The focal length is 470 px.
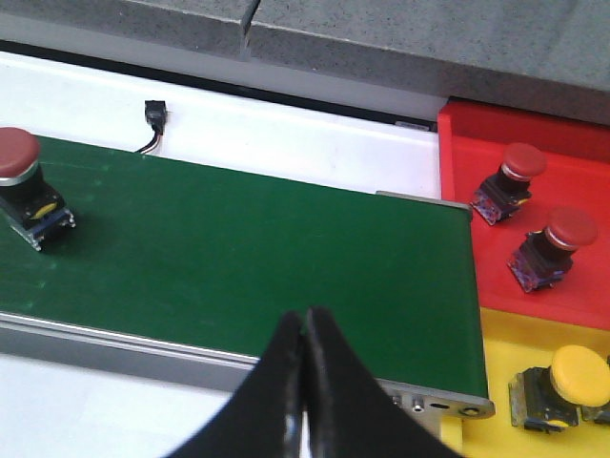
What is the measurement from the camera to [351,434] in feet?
0.21

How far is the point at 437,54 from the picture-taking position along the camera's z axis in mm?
462

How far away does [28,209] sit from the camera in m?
0.29

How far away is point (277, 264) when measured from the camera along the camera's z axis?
0.33 m

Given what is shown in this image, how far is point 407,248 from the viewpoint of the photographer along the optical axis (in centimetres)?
34.7

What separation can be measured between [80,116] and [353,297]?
1.164ft

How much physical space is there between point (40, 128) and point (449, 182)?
1.340 feet

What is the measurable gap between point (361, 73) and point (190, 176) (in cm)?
22.3

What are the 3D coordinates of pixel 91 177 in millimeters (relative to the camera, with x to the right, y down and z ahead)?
(-158, -30, 356)

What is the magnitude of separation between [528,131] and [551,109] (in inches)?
1.44

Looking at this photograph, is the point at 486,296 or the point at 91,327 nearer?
the point at 91,327

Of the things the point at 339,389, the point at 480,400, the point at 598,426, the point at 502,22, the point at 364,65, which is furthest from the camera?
the point at 502,22

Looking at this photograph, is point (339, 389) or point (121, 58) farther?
point (121, 58)

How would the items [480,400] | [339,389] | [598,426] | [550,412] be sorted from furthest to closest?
[598,426], [550,412], [480,400], [339,389]

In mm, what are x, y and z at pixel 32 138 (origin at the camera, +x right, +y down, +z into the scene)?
(-161, -47, 283)

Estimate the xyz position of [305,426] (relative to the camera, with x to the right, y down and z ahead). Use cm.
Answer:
(0.2, 12.1, 27.3)

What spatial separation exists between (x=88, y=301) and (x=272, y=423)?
0.866ft

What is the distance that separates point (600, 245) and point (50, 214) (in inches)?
18.60

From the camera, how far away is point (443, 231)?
36.0cm

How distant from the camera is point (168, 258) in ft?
1.05

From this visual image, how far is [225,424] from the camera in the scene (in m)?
0.07

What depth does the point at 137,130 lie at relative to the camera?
489 mm
